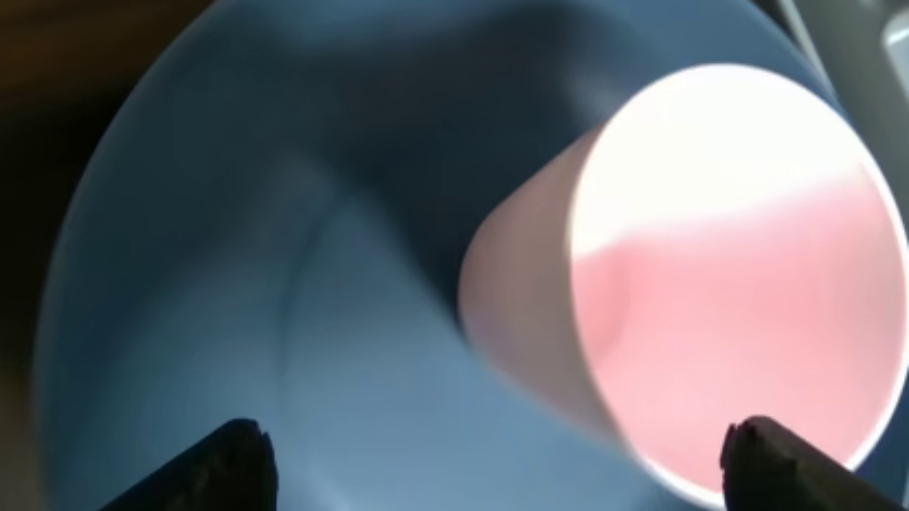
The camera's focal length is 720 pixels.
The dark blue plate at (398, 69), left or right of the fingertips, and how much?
2.4 cm to the left.

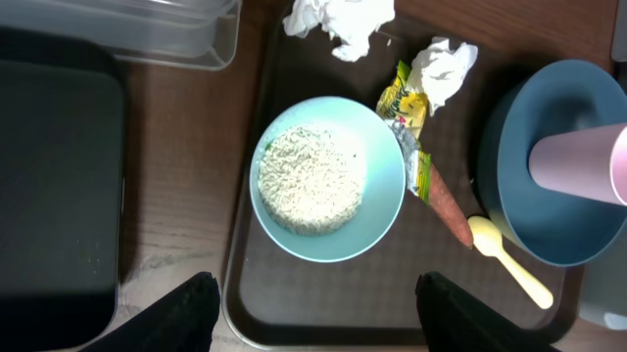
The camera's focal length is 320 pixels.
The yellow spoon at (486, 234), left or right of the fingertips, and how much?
17.3 cm to the right.

